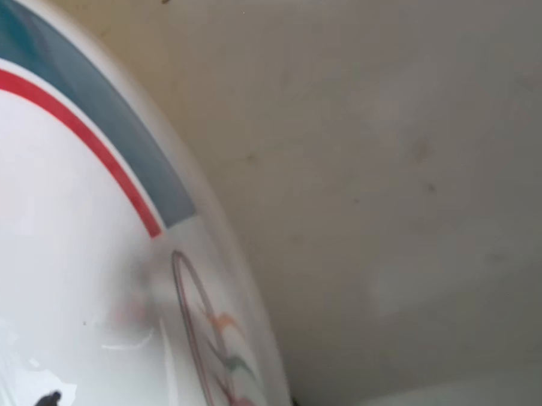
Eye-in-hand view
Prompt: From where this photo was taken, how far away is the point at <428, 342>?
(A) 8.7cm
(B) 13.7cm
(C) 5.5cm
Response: (A)

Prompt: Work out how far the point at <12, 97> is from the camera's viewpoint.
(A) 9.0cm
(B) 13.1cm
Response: (A)

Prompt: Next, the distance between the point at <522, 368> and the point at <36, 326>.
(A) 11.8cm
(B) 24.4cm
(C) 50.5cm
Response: (A)

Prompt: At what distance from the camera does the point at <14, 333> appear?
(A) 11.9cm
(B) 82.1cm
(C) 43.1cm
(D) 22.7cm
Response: (A)

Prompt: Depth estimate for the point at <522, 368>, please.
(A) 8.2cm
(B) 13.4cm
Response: (A)

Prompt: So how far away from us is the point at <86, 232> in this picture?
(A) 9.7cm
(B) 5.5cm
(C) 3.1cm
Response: (A)

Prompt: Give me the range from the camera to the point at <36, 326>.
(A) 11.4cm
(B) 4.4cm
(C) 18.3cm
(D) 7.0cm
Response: (A)

